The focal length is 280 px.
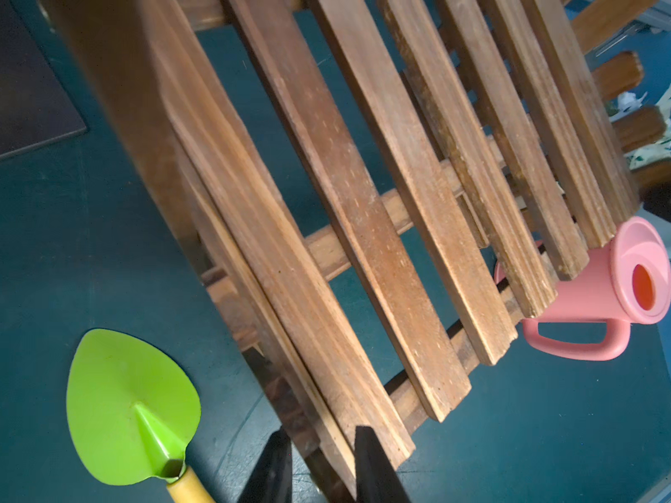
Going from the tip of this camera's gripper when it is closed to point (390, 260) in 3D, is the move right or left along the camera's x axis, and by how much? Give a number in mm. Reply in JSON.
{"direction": "right", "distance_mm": 26}

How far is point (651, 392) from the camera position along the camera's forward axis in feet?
1.513

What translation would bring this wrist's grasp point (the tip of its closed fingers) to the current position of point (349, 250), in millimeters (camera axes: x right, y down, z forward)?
(8, -55, 22)

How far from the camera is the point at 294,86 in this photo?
0.110m

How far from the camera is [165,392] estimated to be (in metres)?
0.195

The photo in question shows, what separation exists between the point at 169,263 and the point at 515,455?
42.1cm

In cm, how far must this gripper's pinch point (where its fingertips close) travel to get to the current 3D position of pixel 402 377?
4.6

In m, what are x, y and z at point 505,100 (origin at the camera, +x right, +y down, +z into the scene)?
(0.087, -0.072, 0.151)

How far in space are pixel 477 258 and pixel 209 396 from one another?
0.691 ft

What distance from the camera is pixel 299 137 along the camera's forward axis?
4.39 inches

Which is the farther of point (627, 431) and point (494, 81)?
point (627, 431)

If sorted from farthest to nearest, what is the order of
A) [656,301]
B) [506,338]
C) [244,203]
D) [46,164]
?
[656,301] → [46,164] → [506,338] → [244,203]

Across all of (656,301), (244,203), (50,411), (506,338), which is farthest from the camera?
(656,301)

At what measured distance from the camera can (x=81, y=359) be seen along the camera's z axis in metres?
0.184

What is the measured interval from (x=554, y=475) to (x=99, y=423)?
0.492 m

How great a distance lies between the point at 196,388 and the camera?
0.696 ft

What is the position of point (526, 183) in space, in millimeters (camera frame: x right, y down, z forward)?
(101, -33, 155)

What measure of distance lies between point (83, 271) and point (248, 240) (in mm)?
183

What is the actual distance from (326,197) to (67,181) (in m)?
0.212

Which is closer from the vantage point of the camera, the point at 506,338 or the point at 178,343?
the point at 506,338

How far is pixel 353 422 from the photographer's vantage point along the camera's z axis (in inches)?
3.81

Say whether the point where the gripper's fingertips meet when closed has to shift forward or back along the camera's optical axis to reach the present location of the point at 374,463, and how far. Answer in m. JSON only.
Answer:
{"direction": "back", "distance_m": 0.022}

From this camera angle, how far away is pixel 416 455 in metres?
0.277

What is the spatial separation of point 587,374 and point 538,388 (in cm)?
10.8

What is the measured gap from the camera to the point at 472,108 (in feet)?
0.471

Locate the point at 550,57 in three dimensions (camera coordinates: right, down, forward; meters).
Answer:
(0.115, -0.097, 0.160)

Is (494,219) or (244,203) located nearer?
(244,203)
